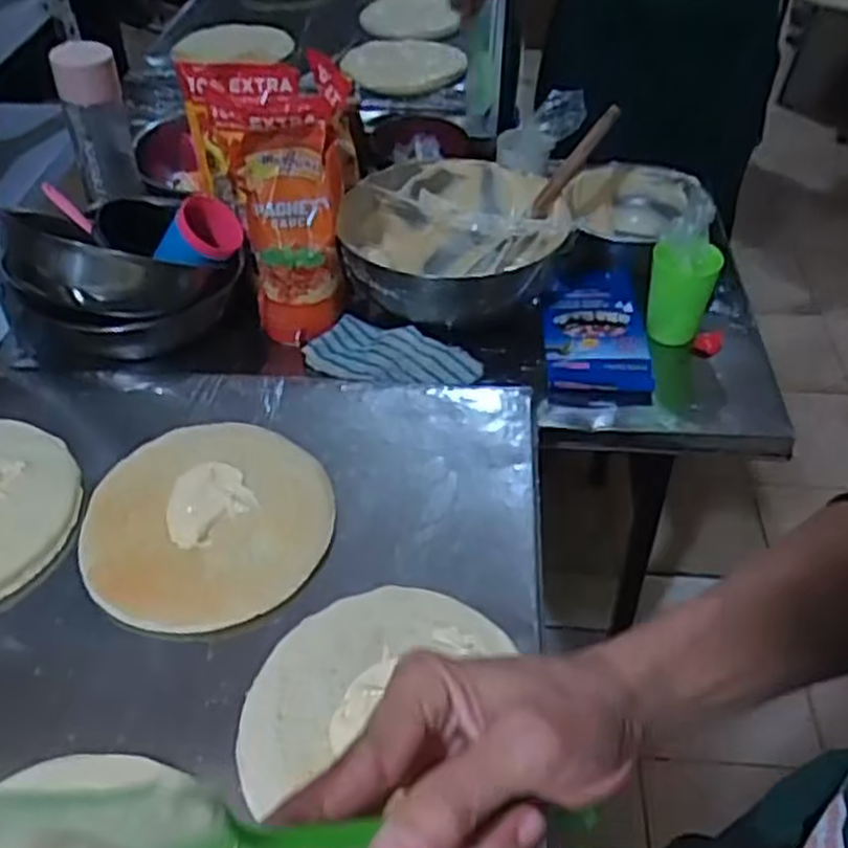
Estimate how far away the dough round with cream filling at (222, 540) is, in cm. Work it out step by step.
Edges: (80, 527), (334, 527)
Real span ≈ 21.0 cm
Span in pixels = 334 - 80 = 254 px
Focal length ≈ 820 px
Depth = focal length × real span / span in pixels = 820 × 21.0 / 254 = 67.8 cm
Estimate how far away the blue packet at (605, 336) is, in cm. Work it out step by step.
Edges: (598, 270), (598, 402)
Real span ≈ 15.5 cm
Span in pixels = 402 - 270 = 132 px
Depth = focal length × real span / span in pixels = 820 × 15.5 / 132 = 96.3 cm
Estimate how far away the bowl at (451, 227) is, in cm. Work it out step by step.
Edges: (336, 233), (570, 233)
Real span ≈ 28.3 cm
Span in pixels = 570 - 336 = 234 px
Depth = focal length × real span / span in pixels = 820 × 28.3 / 234 = 99.2 cm
